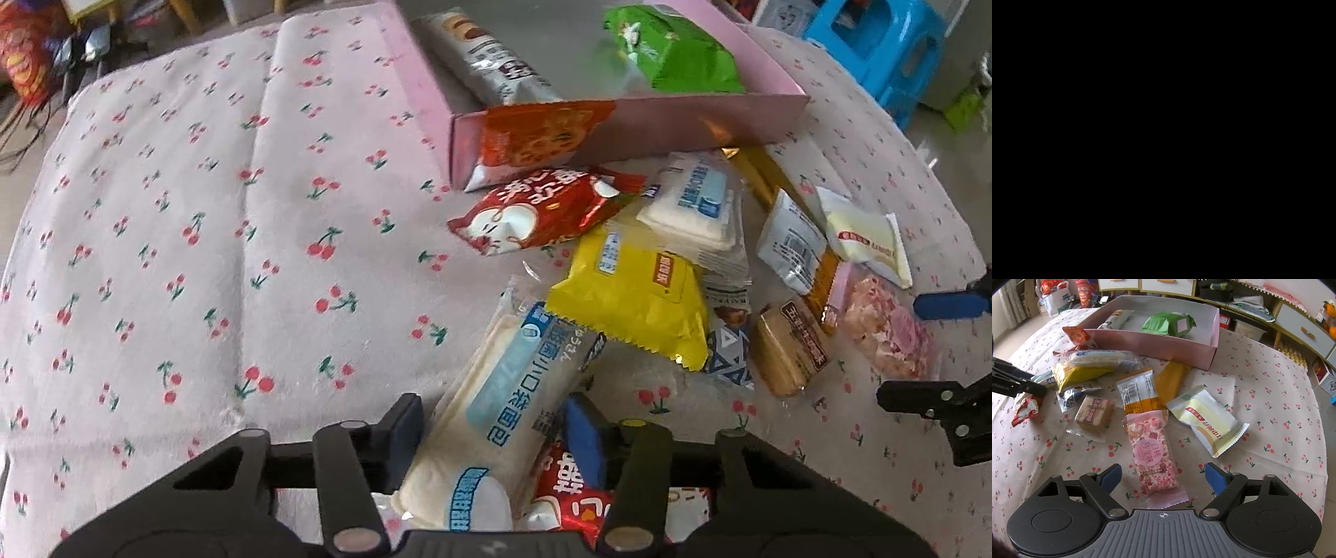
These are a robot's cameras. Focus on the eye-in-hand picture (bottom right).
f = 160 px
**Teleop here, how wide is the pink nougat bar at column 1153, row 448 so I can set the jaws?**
About 1.3 inches across.

